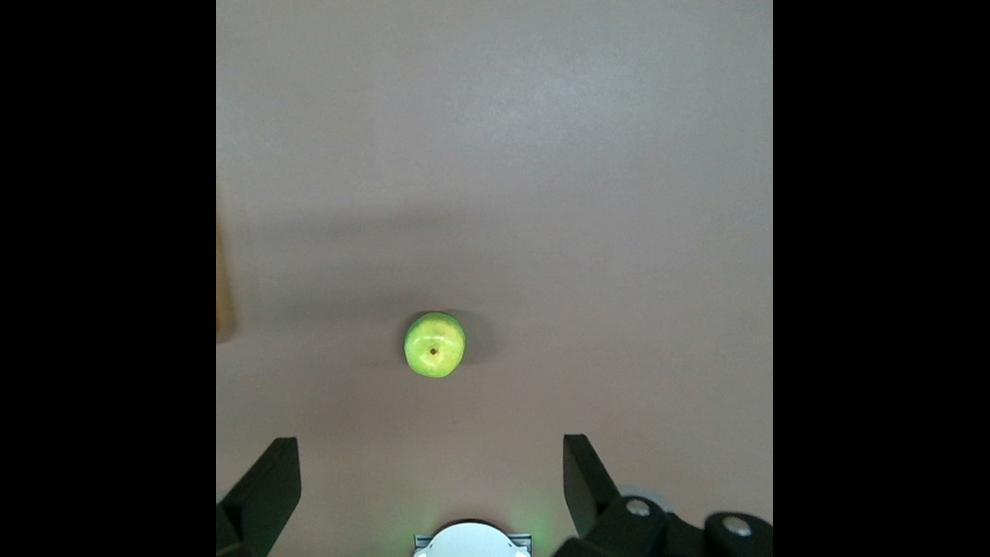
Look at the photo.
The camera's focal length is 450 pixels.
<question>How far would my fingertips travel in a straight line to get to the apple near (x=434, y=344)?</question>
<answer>0.389m</answer>
